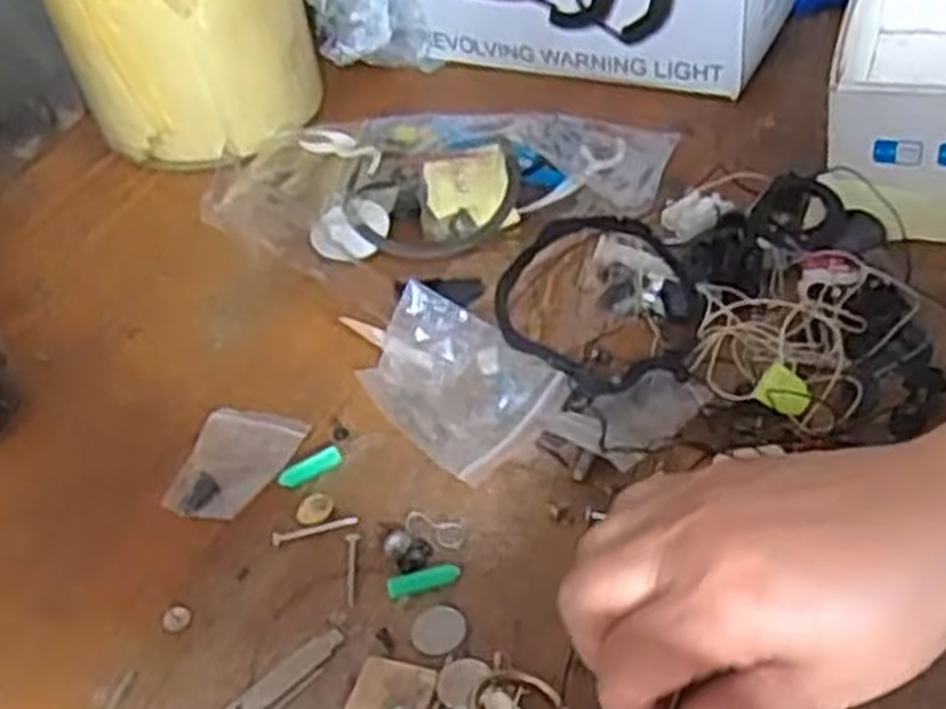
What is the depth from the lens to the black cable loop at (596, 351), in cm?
42.8
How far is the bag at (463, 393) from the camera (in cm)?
41.7
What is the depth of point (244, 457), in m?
0.415
